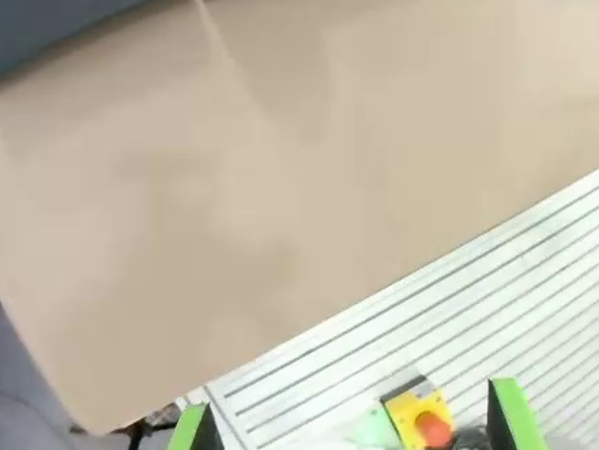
straight-line distance the slatted panel near (478, 311) to the surface at (571, 242) = 197 mm
straight-line distance the surface at (297, 375) to the surface at (421, 6) = 477 mm
straight-line distance the surface at (406, 150) to the surface at (418, 255) = 109 mm
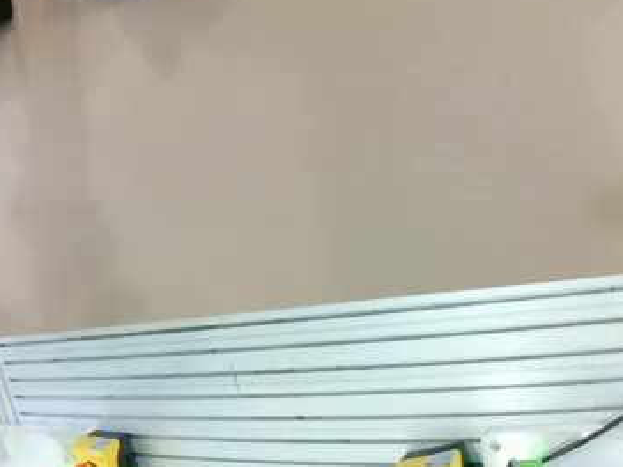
straight-line distance the surface at (492, 144) to the surface at (317, 195) = 143 mm
straight-line distance the surface at (370, 336) to the surface at (386, 199) = 227 mm
straight-line distance the surface at (123, 354) to the surface at (556, 244) = 608 mm
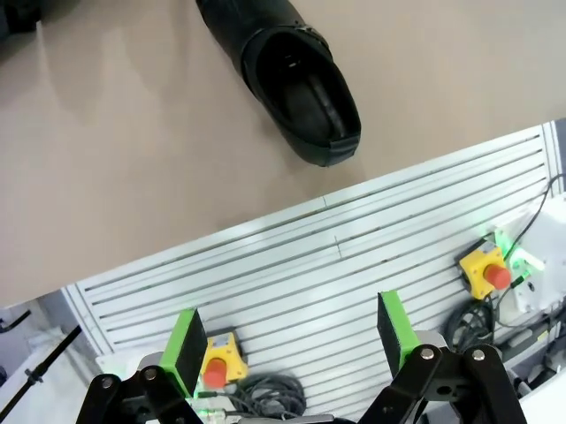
straight-line distance the surface at (215, 263) to the table near (133, 176) = 223 mm
straight-line distance the surface at (268, 16) to the surface at (12, 191) = 400 mm
straight-line distance the surface at (329, 277) to the surface at (468, 288) = 274 mm
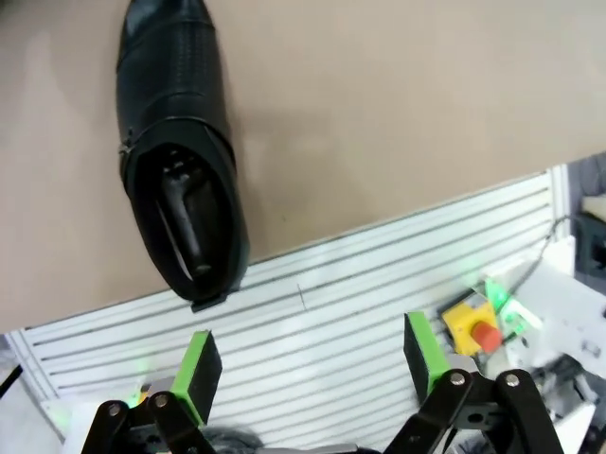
straight-line distance the slotted metal plate near (360, 313) to the surface at (435, 279) = 128 mm
straight-line distance the surface at (482, 253) to the surface at (58, 242) = 576 mm
straight-line distance the surface at (65, 408) to the surface at (493, 393) = 656 mm
